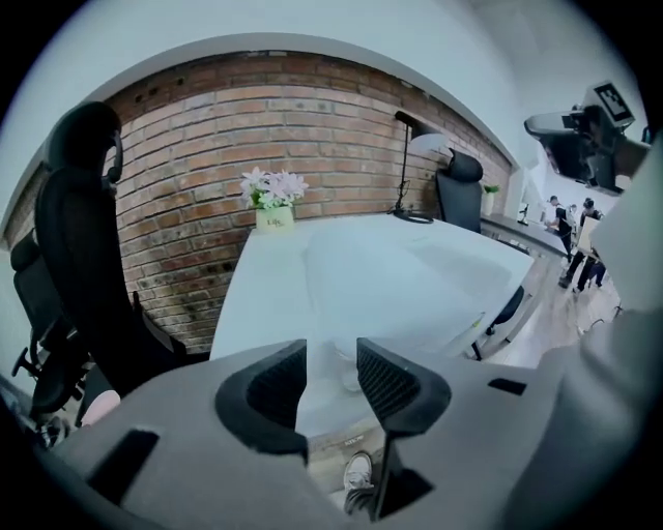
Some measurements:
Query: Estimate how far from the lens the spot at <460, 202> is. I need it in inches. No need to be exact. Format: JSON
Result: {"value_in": 29}
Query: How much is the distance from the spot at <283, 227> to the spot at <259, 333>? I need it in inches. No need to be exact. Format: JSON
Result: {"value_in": 15}
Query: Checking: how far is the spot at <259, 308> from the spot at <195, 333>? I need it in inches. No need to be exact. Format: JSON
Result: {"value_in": 33}
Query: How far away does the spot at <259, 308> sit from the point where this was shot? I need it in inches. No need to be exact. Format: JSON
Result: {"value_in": 7}
